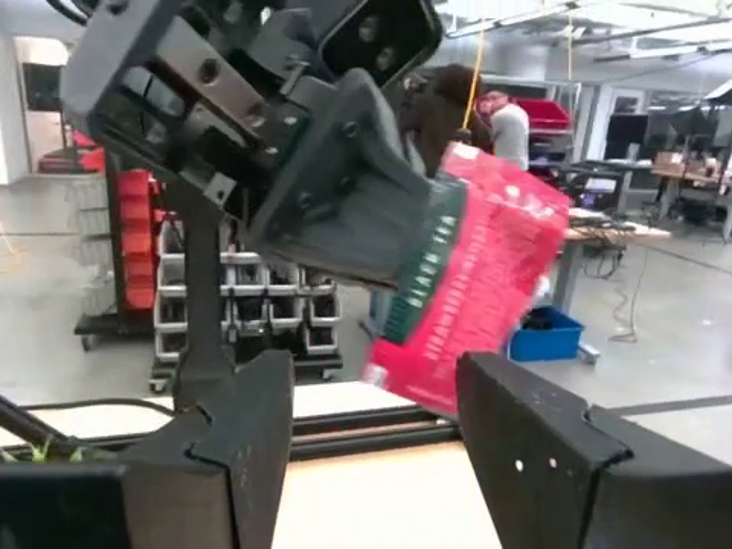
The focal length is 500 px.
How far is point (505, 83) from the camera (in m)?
5.25
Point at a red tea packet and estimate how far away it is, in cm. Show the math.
Position in the image: (496, 223)
Edge pixels: (407, 260), (526, 307)
Size in pixels = sqrt((526 - 407)^2 + (307 - 260)^2) = 128 px
Physical size: about 3.9 cm
Distance = focal length * physical size / size in pixels = 500 * 3.9 / 128 = 15.2 cm
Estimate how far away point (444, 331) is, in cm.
15.2
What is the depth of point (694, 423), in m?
2.26
